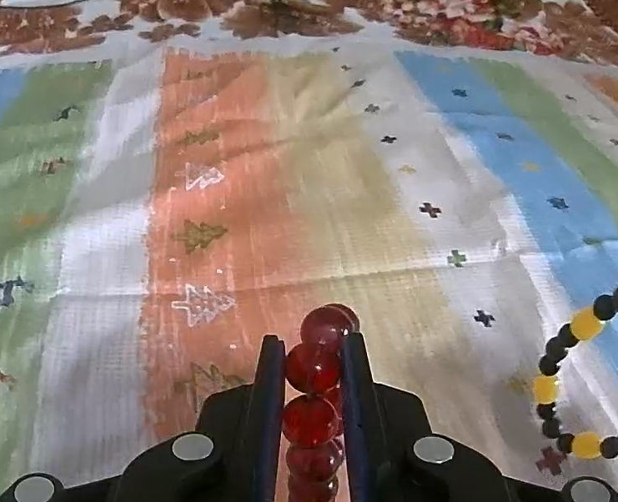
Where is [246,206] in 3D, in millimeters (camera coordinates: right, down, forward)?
(-51, -36, 413)

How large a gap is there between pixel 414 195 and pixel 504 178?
0.343ft

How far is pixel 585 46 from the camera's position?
2.763ft

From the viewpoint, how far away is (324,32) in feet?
2.290

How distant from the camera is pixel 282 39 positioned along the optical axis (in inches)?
26.42

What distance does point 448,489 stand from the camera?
0.225 ft

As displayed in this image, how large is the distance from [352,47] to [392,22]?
0.137 metres

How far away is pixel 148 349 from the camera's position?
1.000 ft

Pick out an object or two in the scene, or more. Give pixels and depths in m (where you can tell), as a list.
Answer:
- red bracelet [315,412]
- striped cloth [386,195]: 0.434 m

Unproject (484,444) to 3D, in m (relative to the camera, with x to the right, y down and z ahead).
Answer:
(0.103, 0.115, 0.276)

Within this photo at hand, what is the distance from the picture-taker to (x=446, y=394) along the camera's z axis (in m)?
0.300

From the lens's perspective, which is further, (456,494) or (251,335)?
(251,335)

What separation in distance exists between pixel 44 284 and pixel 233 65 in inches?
14.94

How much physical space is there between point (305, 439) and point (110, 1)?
2.696 feet

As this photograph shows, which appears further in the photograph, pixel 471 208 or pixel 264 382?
pixel 471 208

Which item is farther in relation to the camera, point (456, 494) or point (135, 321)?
point (135, 321)

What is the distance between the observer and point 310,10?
29.33 inches

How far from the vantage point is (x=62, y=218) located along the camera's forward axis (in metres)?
0.380
